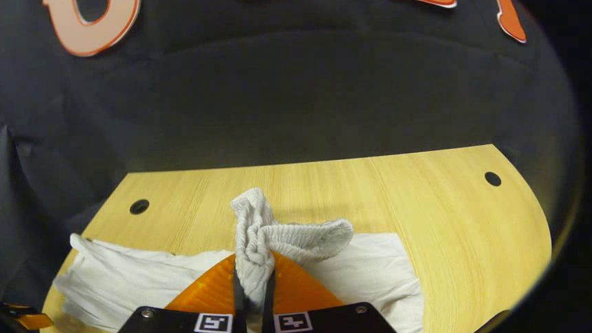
Query: How far from the camera would you say the spot at [269, 320] is? Tell me briefly.
Result: About 2.5in from the camera.
Query: How far from the camera would you say the spot at [228, 119] is? Tell me briefly.
Result: About 15.2in from the camera.
Query: How far from the camera would you say the spot at [139, 57] is? Tell me briefly.
Result: About 11.3in from the camera.
Query: How far from the camera would you say the spot at [183, 51] is? Tell me briefly.
Result: About 11.4in from the camera.
Query: How far from the camera would you say the spot at [62, 174] is? Tell me briefly.
Result: About 16.5in from the camera.
Query: How far from the camera would you say the spot at [135, 106] is? Tell me briefly.
Result: About 13.8in from the camera.
Query: How far away does the spot at [187, 90] sit from the point where this was shot? Tell me briefly.
Result: I'd say 13.4in.
Query: What is the distance between the spot at [183, 51] and the spot at [62, 174], measured point to point? Tell me briefly.
Result: That's roughly 25.6in.
